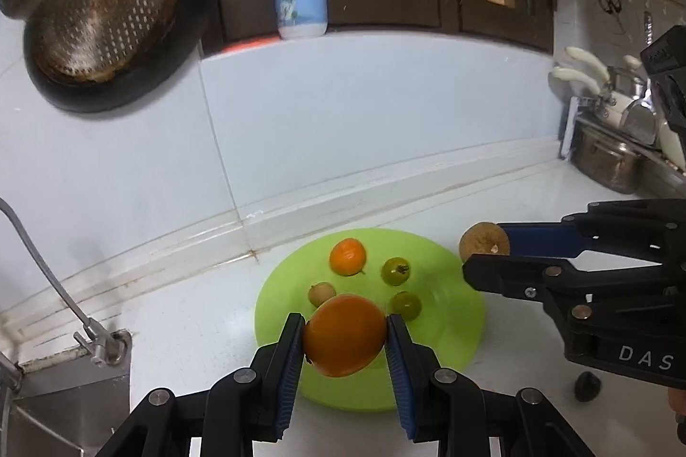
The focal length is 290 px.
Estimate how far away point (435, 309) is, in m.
0.269
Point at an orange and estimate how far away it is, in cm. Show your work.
Location: (346, 331)
Edges: (315, 367), (372, 302)
Apparent size = √((372 - 315)² + (367 - 302)²) = 86 px
Real size ≈ 3.3 cm
Depth = focal length × real size / apparent size = 290 × 3.3 / 86 = 11.1 cm
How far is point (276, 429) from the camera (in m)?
0.064
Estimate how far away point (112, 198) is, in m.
0.258
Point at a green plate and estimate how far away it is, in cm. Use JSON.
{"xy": [449, 322], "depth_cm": 25.0}
